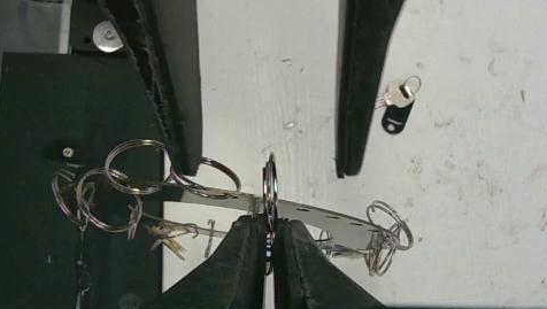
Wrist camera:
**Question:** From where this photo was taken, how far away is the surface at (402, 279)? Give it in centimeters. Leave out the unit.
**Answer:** 43.0

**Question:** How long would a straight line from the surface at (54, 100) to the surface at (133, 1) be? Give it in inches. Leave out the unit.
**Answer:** 13.8

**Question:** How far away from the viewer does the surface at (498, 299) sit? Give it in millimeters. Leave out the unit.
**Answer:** 439

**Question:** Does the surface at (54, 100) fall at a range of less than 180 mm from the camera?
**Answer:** No.

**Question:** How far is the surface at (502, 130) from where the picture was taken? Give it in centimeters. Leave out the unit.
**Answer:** 48.1

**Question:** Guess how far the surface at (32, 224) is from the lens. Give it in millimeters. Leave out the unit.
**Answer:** 392

